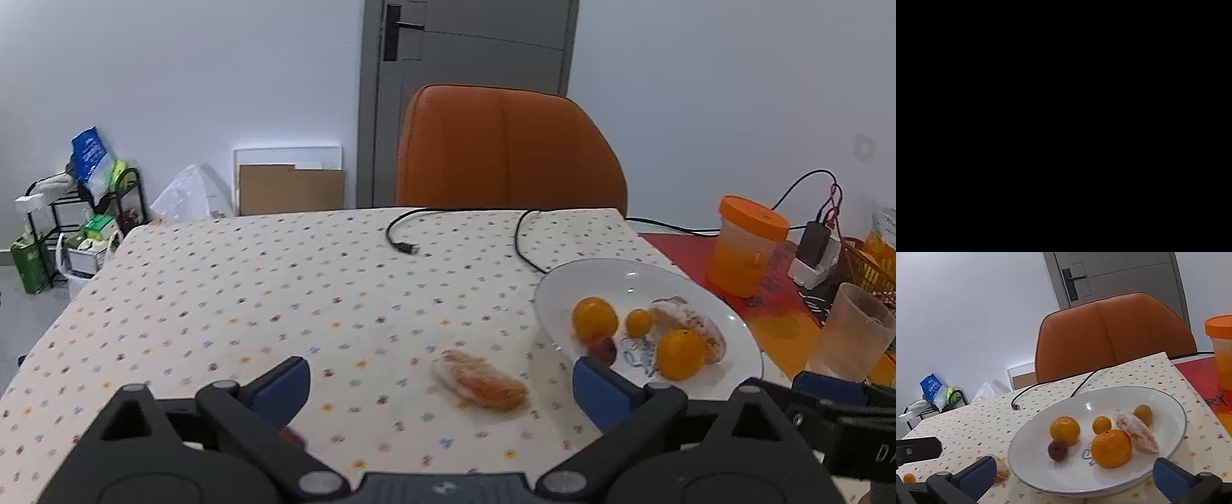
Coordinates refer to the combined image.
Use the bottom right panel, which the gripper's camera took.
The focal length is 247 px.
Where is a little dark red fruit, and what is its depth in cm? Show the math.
Location: (1057, 451)
Edge pixels: (1047, 449), (1067, 454)
Apparent size = √((1067 - 1047)² + (454 - 449)²) = 21 px
True size ≈ 2.4 cm
Distance = focal length × true size / apparent size = 247 × 2.4 / 21 = 28.2 cm
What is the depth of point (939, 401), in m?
1.789
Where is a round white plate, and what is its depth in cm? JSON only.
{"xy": [1172, 413], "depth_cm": 26.6}
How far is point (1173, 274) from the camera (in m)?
1.458
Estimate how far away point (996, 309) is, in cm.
166.5
